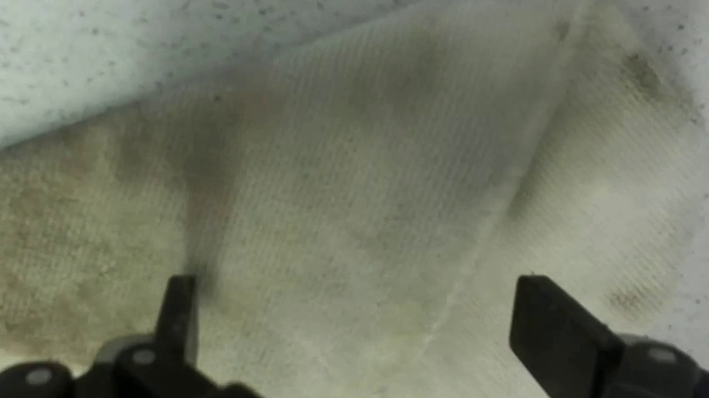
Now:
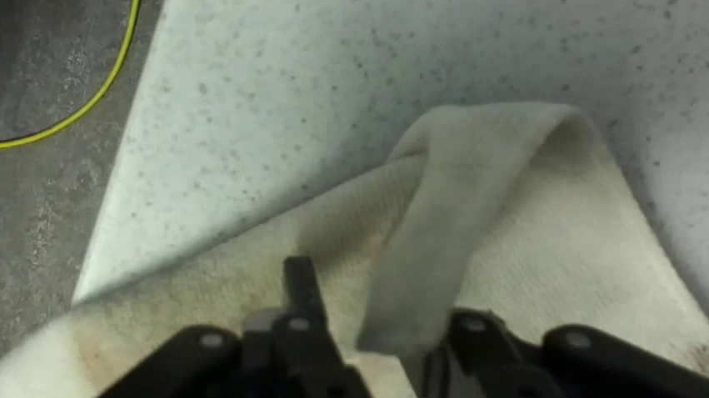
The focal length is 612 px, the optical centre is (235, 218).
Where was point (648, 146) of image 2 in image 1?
out of view
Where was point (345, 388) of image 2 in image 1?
on the gripper
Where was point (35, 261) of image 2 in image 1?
out of view
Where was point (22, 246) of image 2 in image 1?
out of view
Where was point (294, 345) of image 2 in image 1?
on the gripper
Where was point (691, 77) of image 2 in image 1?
out of view
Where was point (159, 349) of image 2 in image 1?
on the gripper
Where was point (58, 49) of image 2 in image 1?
out of view
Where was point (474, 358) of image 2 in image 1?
on the gripper
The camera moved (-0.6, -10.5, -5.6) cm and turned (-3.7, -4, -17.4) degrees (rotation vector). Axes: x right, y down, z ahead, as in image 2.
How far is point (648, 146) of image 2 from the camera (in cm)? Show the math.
Same point in image 1: out of view, so can't triangulate
Estimated depth ≈ 18.3 cm
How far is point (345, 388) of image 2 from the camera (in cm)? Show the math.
Same point in image 1: it moves with the camera, so can't triangulate
Estimated depth ≈ 9.9 cm
